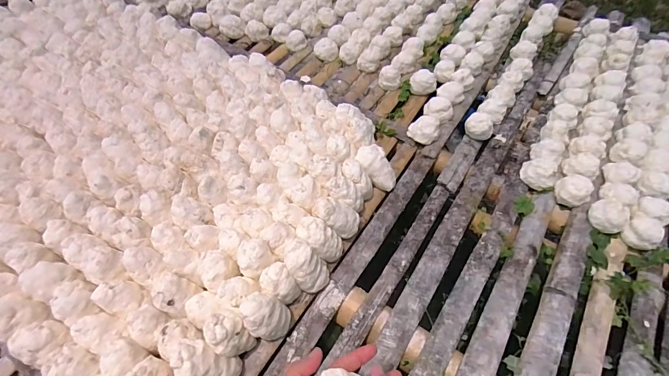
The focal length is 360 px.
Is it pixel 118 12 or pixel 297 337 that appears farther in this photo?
pixel 118 12

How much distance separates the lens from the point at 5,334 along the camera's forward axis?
584 mm

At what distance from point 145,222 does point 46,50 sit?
2.542ft

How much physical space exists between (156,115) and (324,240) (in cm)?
55.2

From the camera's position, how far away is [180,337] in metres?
0.58

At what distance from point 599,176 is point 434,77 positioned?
1.549 feet

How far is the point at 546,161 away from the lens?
2.668 ft

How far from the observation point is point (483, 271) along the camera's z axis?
0.71 meters

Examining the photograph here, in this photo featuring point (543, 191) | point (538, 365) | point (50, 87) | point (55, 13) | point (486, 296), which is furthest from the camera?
point (55, 13)

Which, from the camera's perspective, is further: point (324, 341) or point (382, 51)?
point (382, 51)

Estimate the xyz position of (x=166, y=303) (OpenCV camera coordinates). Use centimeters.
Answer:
(-29.4, 20.1, 62.1)

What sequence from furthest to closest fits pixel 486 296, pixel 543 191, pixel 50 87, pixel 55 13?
pixel 55 13
pixel 50 87
pixel 543 191
pixel 486 296

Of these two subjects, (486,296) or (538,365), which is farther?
(486,296)

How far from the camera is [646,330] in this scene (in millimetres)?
639

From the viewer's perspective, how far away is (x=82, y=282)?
0.64 meters

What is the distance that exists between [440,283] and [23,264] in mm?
783

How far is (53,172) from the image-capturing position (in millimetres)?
783

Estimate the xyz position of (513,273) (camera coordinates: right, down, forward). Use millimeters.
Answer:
(357, 170, 709)

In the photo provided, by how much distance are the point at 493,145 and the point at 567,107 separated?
21.6 centimetres

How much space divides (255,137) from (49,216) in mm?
446

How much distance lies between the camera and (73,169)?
790mm

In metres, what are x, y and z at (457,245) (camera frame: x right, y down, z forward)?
(0.260, 0.121, 0.751)

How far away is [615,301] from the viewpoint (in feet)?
2.20
